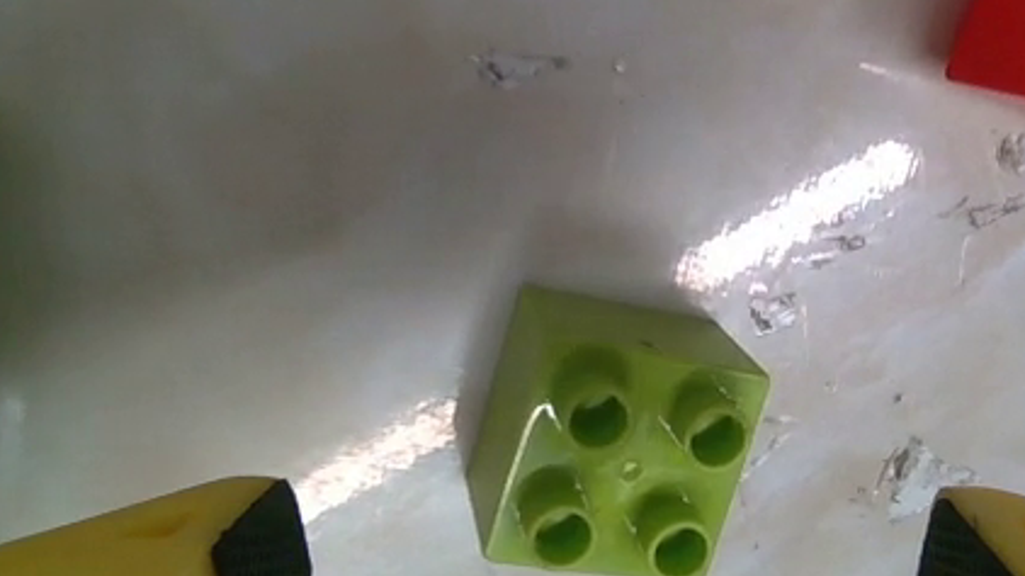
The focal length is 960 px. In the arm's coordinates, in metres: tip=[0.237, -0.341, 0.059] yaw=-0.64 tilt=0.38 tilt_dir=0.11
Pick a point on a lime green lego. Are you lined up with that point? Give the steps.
Lime green lego: at (623, 414)
Where the gripper would land: (552, 420)
Offset right in the picture: about 0.009 m
Offset up in the picture: about 0.000 m
Picture right, in the arm's axes = (cos(yaw), sin(yaw)) = (cos(-0.64), sin(-0.64)) = (0.802, -0.597)
Picture up, in the arm's axes = (-sin(yaw), cos(yaw)) = (0.597, 0.802)
Move = offset right * picture right + offset up * picture up = 0.009 * (0.802, -0.597) + 0.000 * (0.597, 0.802) = (0.007, -0.005) m
New position = tip + move = (0.237, -0.341) + (0.007, -0.005) = (0.244, -0.346) m
Distance to move = sqrt(0.007^2 + (-0.005)^2) = 0.009 m
Lined up (within 0.02 m)? 0.009 < 0.02, so yes
